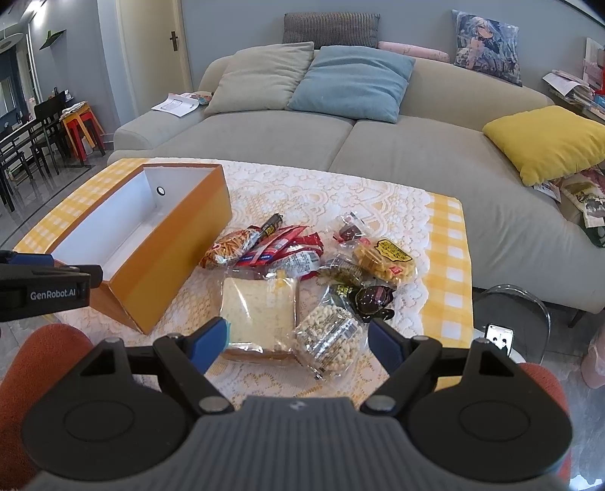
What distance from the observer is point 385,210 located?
534 mm

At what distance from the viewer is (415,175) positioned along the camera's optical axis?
2.118 feet

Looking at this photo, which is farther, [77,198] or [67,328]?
[77,198]

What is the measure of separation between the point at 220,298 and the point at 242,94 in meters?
1.008

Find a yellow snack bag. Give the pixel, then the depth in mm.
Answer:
(385, 257), 382 mm

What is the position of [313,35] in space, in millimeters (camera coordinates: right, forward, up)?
(71, 1068, 1065)

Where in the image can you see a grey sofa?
[340, 140]

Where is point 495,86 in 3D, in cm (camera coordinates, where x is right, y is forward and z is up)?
(85.2, 83.6, 73.1)

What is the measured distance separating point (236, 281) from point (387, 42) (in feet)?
4.409

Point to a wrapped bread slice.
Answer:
(259, 314)

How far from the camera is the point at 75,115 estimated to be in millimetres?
1734

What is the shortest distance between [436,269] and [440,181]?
1.058 ft

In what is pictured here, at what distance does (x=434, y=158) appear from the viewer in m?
0.689

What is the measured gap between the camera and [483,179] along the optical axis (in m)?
0.616

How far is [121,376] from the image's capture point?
60 mm

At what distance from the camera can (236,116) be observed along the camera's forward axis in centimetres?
103.8

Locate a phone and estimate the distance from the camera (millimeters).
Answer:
[498, 336], 447 millimeters

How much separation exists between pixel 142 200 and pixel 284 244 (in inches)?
13.84

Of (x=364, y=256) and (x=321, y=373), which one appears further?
(x=364, y=256)

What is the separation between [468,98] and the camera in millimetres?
902

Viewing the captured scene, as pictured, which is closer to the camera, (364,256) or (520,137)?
(364,256)
